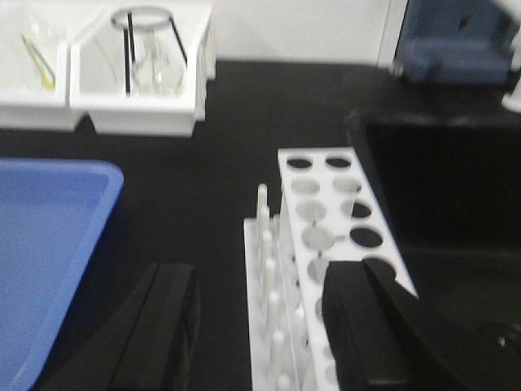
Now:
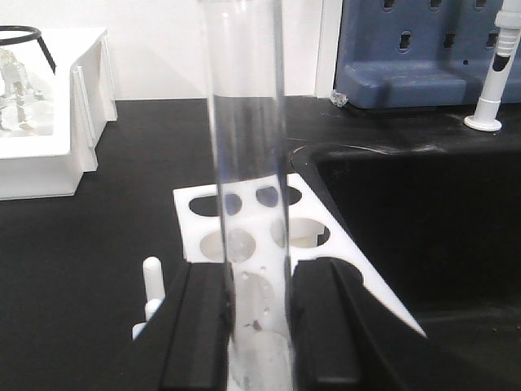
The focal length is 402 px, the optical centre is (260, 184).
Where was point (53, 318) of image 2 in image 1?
[190, 213]
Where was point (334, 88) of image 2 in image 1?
[394, 59]
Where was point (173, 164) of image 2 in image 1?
[258, 119]
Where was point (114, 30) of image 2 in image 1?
[216, 1]
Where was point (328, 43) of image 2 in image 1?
[394, 19]
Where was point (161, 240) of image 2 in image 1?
[250, 174]
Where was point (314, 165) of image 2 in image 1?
[364, 128]
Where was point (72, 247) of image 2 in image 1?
[195, 172]
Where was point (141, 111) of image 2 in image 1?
[232, 69]
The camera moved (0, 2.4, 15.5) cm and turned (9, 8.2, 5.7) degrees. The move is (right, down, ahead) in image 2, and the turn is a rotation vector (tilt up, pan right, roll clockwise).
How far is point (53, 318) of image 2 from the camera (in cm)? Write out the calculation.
In image 1: (190, 213)
Lens distortion: small
Without the rotation = (190, 213) rotated by (-9, -8.2, -5.7) degrees = (133, 290)
Shift in x = 133 - 53 = 80 px
Pixels from centre = 133 - 260 = -127 px
Depth = (focal length * move right - pixels from centre * move ahead) / shift = (402 * 0 - (-127) * 15.5) / 80 = (0 - (-1968.5)) / 80 = 1968.5 / 80 = 24.6 cm
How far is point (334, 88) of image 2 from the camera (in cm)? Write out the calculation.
In image 1: (394, 59)
Lens distortion: small
Without the rotation = (394, 59) rotated by (-9, -8.2, -5.7) degrees = (320, 120)
Shift in y = 120 - 88 = 32 px
Pixels from centre = 120 - 184 = -64 px
Depth = (focal length * move down - pixels from centre * move ahead) / shift = (402 * 2.4 - (-64) * 15.5) / 32 = (964.8 - (-992)) / 32 = 1956.8 / 32 = 61.1 cm
